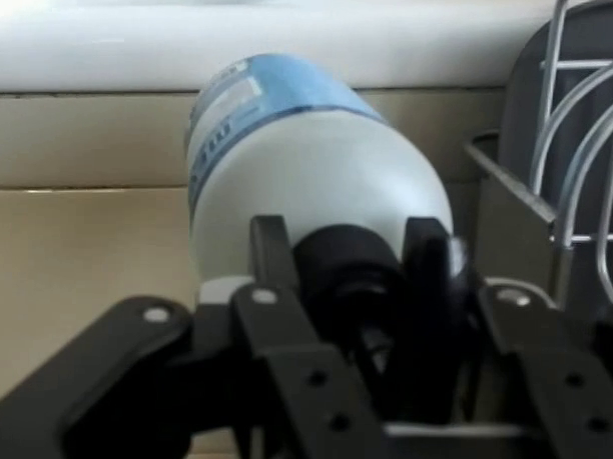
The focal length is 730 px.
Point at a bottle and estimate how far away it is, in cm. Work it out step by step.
Location: (299, 155)
Opposite edges: (188, 172), (414, 146)
Apparent size = √((414 - 188)² + (172 - 146)²) = 227 px
True size ≈ 6.0 cm
Distance = focal length · true size / apparent size = 730 · 6.0 / 227 = 19.3 cm
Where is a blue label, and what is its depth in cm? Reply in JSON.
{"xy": [272, 87], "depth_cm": 20.9}
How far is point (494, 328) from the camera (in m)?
0.12
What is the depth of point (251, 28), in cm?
31.8
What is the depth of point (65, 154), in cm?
33.6
